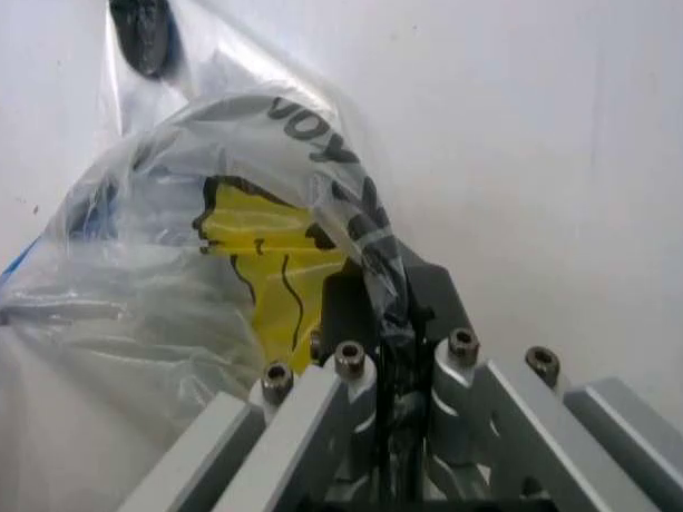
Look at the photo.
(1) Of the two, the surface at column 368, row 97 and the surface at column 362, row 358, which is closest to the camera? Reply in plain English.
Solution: Of the surface at column 368, row 97 and the surface at column 362, row 358, the lower depth value goes to the surface at column 362, row 358.
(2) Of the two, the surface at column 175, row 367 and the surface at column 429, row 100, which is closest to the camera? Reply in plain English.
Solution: Of the surface at column 175, row 367 and the surface at column 429, row 100, the lower depth value goes to the surface at column 175, row 367.
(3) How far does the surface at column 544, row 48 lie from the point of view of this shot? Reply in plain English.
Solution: The surface at column 544, row 48 sits 12.2 inches from the camera.
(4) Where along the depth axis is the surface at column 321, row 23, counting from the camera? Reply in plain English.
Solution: The estimated depth of the surface at column 321, row 23 from the camera is 13.0 inches.
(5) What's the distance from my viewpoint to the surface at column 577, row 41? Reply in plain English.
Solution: From where the picture was taken, the surface at column 577, row 41 is about 12.0 inches away.
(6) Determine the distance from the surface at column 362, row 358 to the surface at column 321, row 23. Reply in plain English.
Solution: The surface at column 362, row 358 and the surface at column 321, row 23 are 11.9 inches apart.
